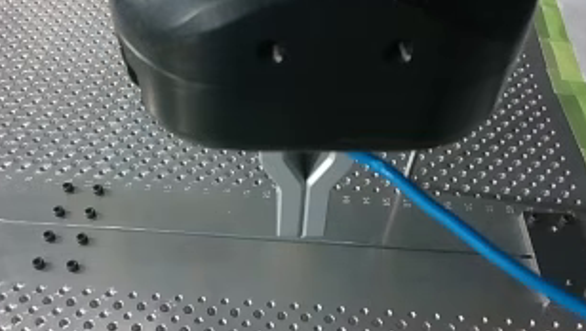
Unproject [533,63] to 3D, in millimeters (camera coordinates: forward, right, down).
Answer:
(752, 300, -127)

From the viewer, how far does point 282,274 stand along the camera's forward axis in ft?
1.681

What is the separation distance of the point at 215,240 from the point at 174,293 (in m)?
0.067

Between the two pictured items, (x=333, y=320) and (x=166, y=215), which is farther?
(x=166, y=215)

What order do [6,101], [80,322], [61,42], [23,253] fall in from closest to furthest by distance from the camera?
[80,322], [23,253], [6,101], [61,42]

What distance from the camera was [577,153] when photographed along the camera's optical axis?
25.40 inches

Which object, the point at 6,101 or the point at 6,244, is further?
the point at 6,101

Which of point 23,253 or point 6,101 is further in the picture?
point 6,101

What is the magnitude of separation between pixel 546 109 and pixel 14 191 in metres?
0.590

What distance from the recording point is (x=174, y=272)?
1.660 ft

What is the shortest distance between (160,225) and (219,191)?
0.230ft

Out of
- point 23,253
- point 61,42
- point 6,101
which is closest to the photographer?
point 23,253

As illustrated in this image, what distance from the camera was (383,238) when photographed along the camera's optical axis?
1.799 ft

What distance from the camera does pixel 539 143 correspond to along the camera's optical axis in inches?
25.64

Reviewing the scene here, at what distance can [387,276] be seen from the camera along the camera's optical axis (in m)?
0.519

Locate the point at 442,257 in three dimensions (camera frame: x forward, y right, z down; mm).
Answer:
(538, 137, 85)

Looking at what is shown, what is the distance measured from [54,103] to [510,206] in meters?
0.503

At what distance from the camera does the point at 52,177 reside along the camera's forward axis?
1.878 feet

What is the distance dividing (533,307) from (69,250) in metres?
0.414

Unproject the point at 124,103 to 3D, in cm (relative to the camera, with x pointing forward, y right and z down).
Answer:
(65.6, -19.3, -7.1)

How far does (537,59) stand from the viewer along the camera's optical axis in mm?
756

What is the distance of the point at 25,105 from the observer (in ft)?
2.108

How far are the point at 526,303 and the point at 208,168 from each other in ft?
1.063
